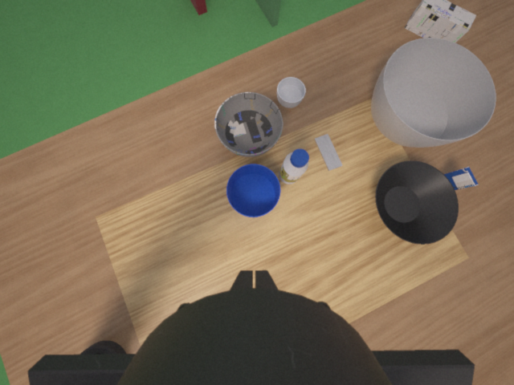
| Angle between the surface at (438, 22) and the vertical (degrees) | 0 |
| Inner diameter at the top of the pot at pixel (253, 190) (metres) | 0.098 |
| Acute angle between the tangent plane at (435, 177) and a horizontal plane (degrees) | 47 |
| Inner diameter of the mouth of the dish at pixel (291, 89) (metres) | 0.058 |
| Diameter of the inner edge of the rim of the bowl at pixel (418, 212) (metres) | 0.159 |
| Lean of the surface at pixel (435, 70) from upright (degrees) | 18 |
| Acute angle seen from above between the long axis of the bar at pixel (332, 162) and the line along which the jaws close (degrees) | 69 |
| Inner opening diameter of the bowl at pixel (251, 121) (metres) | 0.127 |
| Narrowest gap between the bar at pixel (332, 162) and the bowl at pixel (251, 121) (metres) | 0.090 |
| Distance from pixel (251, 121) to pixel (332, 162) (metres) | 0.197 |
